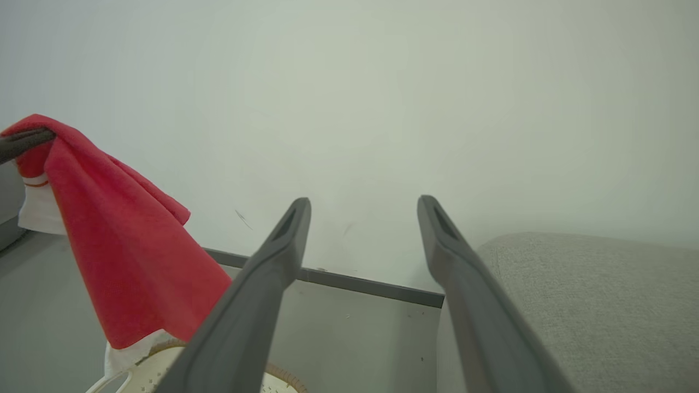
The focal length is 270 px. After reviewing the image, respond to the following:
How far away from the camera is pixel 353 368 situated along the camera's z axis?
51.5cm

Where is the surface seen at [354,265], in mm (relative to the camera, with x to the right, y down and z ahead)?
(11, 158, 609)

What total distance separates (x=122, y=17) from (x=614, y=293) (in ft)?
2.536

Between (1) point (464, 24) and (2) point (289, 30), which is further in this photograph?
(2) point (289, 30)

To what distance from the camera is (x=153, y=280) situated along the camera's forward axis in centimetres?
25.5

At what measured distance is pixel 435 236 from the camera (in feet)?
0.270

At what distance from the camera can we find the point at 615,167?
36.0 centimetres

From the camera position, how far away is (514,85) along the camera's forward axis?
1.133ft

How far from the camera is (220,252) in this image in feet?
2.342

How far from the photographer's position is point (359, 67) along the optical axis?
0.388 meters

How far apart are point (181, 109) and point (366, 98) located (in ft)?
1.186

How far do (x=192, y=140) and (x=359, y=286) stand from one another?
0.479 metres

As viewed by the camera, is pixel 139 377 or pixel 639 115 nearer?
pixel 639 115

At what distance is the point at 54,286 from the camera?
2.209ft

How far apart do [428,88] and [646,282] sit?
1.045 ft

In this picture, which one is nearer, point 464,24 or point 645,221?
point 464,24

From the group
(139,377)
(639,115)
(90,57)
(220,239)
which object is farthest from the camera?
(220,239)

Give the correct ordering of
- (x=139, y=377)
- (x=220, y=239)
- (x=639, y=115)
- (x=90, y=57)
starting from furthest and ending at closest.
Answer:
(x=220, y=239) > (x=90, y=57) > (x=139, y=377) > (x=639, y=115)

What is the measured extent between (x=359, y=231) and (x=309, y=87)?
28.5 cm

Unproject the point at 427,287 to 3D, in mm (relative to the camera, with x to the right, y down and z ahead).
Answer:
(169, 199, 583)

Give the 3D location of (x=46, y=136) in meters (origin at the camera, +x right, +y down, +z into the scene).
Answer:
(-0.243, -0.047, 0.205)

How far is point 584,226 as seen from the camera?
415 millimetres

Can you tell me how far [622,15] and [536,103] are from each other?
119 millimetres
